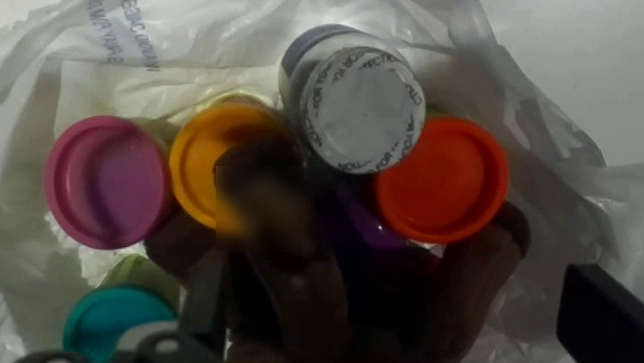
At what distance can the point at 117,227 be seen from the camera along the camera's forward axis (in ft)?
0.79

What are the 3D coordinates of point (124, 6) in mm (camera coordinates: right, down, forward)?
(-75, -66, 234)

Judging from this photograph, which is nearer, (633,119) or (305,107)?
(305,107)

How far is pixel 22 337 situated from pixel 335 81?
0.562 feet

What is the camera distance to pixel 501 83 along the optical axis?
245mm

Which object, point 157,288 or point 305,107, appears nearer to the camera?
point 305,107

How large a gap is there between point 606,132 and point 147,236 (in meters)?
0.21

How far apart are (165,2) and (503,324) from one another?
21.5cm

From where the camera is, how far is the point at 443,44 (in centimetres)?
25.1

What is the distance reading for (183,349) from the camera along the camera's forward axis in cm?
11.2

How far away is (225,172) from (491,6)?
0.455 feet

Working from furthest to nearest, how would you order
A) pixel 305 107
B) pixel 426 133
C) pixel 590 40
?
pixel 590 40
pixel 426 133
pixel 305 107

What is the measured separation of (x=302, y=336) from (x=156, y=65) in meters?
0.12

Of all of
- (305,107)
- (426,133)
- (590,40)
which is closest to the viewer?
(305,107)

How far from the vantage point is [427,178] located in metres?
0.24

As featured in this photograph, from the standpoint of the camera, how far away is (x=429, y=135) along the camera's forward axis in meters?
0.24

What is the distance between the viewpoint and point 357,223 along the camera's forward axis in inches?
10.23

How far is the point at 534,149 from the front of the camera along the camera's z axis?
25.0 cm

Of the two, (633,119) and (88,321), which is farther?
(633,119)

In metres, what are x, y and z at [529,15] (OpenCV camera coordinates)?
(0.088, -0.071, 0.278)

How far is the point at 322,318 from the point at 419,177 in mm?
70

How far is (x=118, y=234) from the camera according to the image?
0.24 meters

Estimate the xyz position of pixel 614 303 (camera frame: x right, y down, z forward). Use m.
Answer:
(0.063, 0.026, 0.139)
